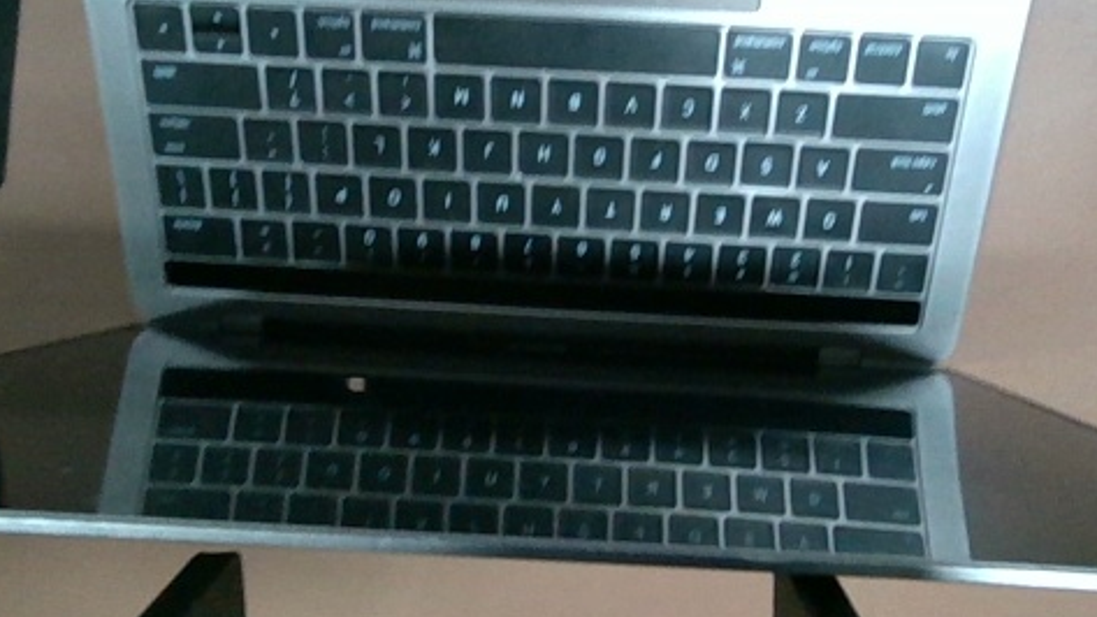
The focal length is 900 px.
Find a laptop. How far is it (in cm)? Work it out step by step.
Location: (555, 42)
Endpoints: (106, 105), (998, 138)
Apparent size = √((998 - 106)² + (138 - 105)²) = 893 px
Actual size ≈ 30.3 cm
Depth = focal length × actual size / apparent size = 900 × 30.3 / 893 = 30.5 cm
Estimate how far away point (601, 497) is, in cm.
17.2
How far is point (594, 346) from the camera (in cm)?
33.3
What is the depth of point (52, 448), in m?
0.185
